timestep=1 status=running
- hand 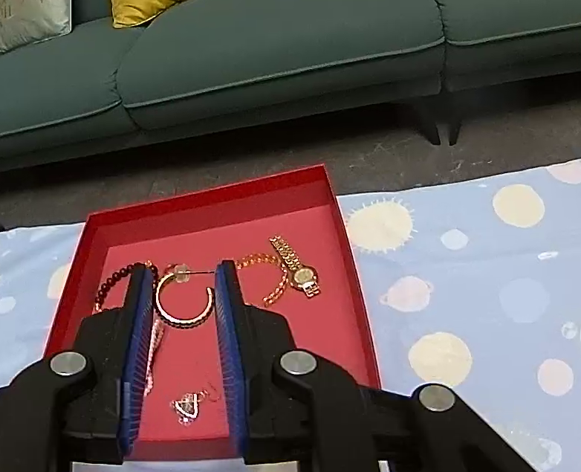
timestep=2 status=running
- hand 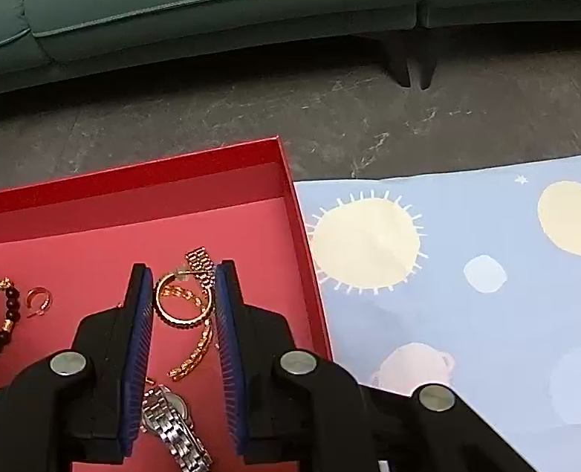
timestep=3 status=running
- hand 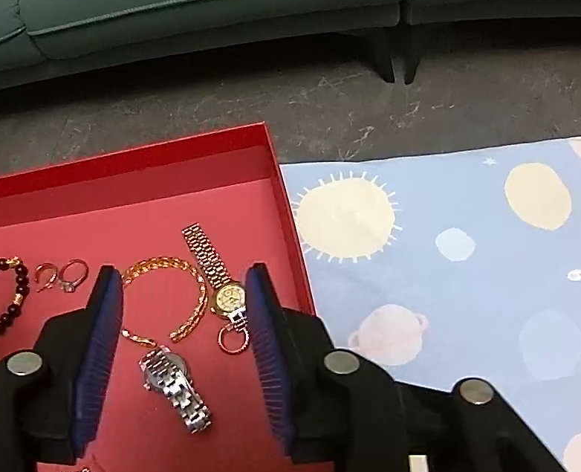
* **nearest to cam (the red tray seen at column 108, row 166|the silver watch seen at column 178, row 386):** the silver watch
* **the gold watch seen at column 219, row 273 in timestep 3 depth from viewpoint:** 26 cm
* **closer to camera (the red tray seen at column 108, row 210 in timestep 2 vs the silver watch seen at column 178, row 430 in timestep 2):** the silver watch
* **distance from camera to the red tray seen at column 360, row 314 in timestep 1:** 32 cm
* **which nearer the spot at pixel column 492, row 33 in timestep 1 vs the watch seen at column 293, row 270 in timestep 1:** the watch seen at column 293, row 270 in timestep 1
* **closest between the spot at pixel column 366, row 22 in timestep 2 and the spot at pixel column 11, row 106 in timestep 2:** the spot at pixel column 366, row 22 in timestep 2
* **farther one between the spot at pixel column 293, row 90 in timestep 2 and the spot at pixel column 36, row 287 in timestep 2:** the spot at pixel column 293, row 90 in timestep 2
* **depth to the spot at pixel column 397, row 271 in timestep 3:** 26 cm
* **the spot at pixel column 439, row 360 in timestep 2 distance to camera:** 21 cm
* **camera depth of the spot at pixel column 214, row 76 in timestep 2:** 99 cm
